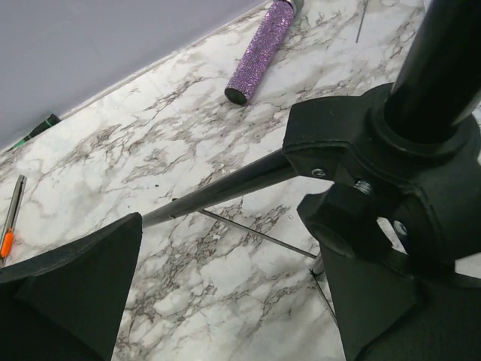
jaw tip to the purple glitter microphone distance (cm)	38.0
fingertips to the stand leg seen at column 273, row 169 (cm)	4.1
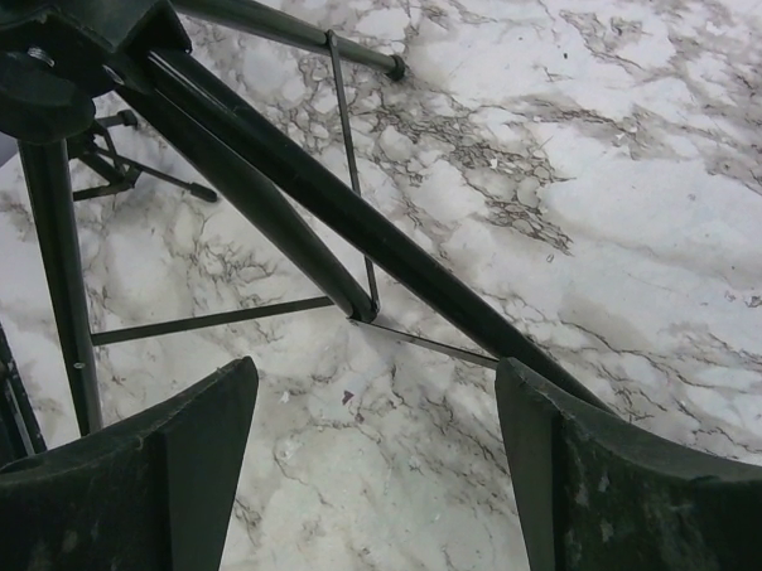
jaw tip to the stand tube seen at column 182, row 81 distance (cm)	9.4
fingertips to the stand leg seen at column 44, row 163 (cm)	12.5
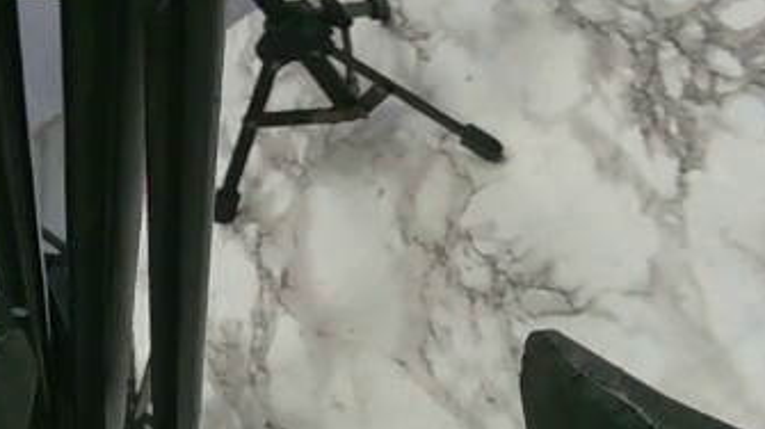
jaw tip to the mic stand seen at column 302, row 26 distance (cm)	33.3
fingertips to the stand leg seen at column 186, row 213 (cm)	3.9
